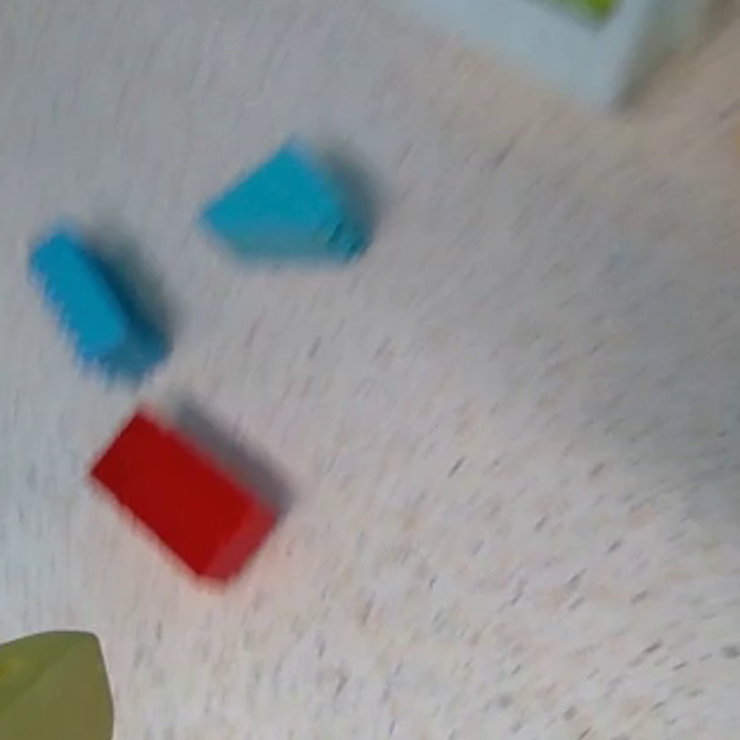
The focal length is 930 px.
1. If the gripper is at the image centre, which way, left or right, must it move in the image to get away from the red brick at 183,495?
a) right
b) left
a
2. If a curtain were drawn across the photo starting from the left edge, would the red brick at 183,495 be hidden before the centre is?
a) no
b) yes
b
